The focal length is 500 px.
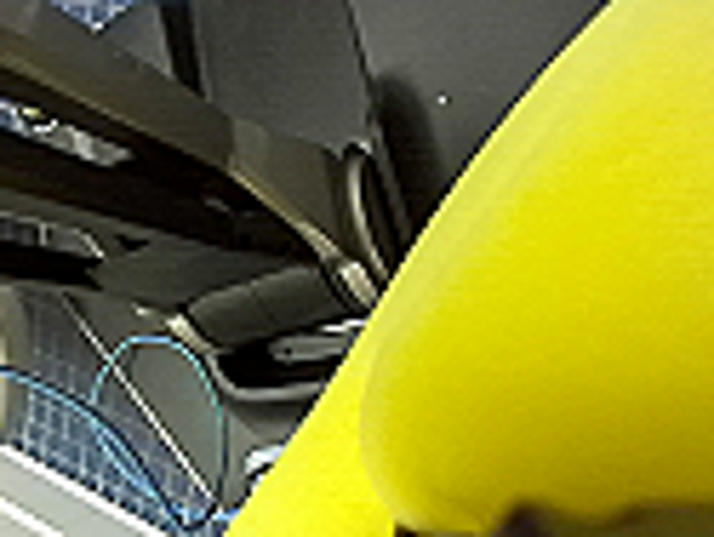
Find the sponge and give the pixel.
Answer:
[648,288]

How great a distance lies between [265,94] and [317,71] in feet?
0.194

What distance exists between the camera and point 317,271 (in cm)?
33.3

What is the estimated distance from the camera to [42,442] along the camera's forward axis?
105.1 centimetres

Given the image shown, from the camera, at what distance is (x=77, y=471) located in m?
1.027

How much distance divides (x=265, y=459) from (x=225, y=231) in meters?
0.286

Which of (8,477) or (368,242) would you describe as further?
(8,477)

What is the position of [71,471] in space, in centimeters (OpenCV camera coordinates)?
(-58.7, 41.8, 103.2)

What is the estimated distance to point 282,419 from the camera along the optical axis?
0.451 metres

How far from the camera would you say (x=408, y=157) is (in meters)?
0.400

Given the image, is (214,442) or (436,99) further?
(214,442)

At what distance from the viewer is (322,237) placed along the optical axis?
30.0cm

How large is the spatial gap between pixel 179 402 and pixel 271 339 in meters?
0.174

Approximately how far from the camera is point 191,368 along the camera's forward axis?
1.608 feet

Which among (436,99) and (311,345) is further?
(311,345)

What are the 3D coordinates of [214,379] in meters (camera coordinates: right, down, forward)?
(-0.136, 0.107, 0.479)

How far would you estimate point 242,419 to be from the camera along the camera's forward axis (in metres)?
0.470

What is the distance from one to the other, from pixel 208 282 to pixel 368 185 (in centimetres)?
12.8
